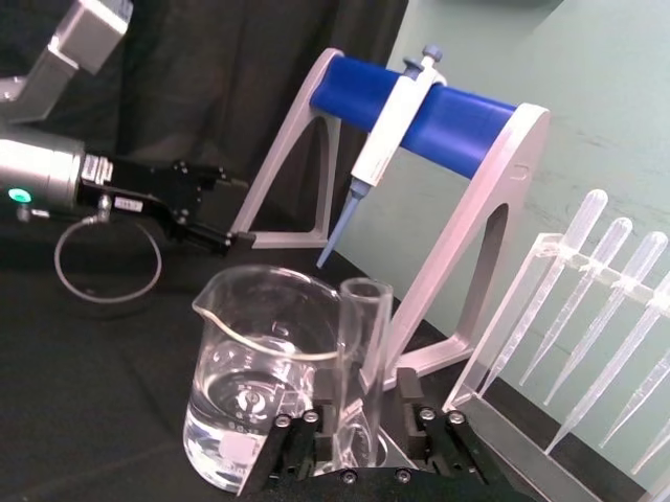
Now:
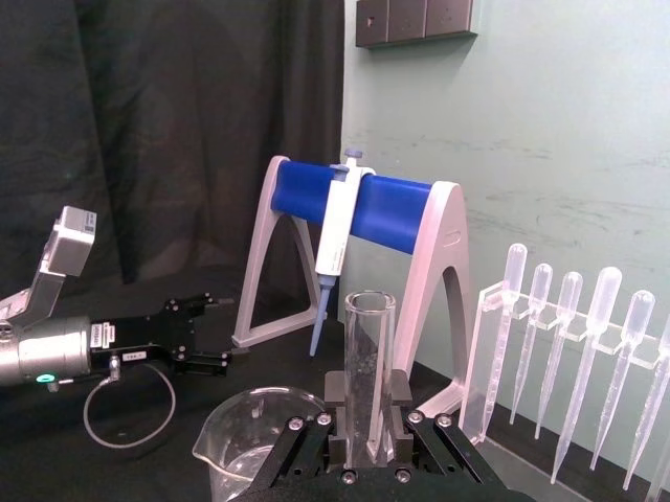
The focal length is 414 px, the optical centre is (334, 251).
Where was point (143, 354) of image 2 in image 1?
[140, 205]
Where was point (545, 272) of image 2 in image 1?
[624, 227]
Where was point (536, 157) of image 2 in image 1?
[588, 142]
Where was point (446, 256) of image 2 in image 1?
[507, 191]
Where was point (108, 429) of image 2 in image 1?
[76, 281]
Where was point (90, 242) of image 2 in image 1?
[119, 31]
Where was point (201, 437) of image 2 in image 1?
[204, 293]
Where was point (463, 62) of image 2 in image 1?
[544, 21]
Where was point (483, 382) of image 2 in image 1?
[503, 334]
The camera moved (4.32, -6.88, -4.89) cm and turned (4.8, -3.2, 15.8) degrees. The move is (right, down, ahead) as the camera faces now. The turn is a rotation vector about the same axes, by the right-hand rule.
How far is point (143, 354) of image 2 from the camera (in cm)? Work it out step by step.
Same point in image 1: (140, 205)
Lens distortion: small
Without the rotation = (140, 205) rotated by (-4.8, 3.2, -15.8) degrees = (167, 290)
Parallax in y = 290 − 354 = -64 px
Pixels from centre = 290 − 251 = 39 px
Depth = (focal length × move down − pixels from centre × move ahead) / parallax = (414 × (-6.88) − 39 × (-4.89)) / (-64) = (-2848.32 − (-190.71)) / (-64) = -2657.61 / (-64) = 41.5 cm
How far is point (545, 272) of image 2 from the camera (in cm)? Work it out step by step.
Same point in image 1: (624, 227)
Lens distortion: small
Without the rotation = (624, 227) rotated by (-4.8, 3.2, -15.8) degrees = (643, 177)
Parallax in x = 643 − 545 = 98 px
Pixels from centre = 643 − 334 = 309 px
Depth = (focal length × move right − pixels from centre × move ahead) / parallax = (414 × 4.32 − 309 × (-4.89)) / 98 = (1788.48 − (-1511.01)) / 98 = 3299.49 / 98 = 33.7 cm
